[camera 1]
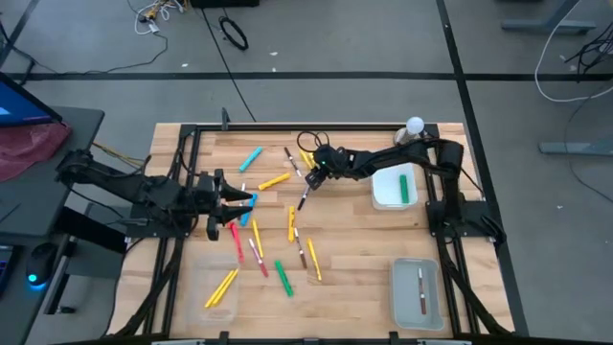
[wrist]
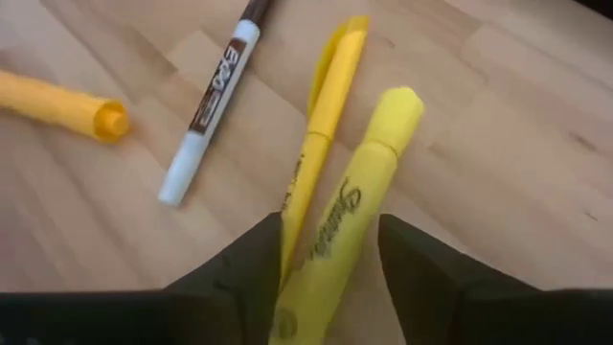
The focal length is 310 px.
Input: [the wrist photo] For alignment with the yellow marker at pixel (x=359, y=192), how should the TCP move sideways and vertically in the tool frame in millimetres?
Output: 8 mm to the right, 13 mm up
